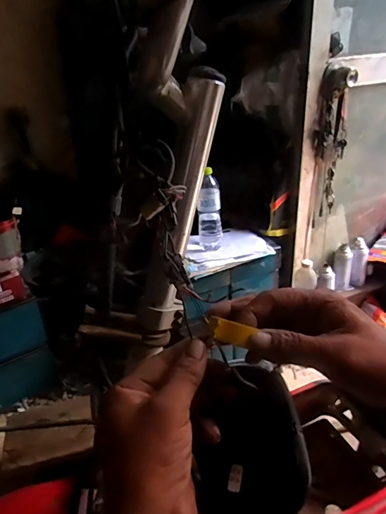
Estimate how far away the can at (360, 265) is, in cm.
132.4
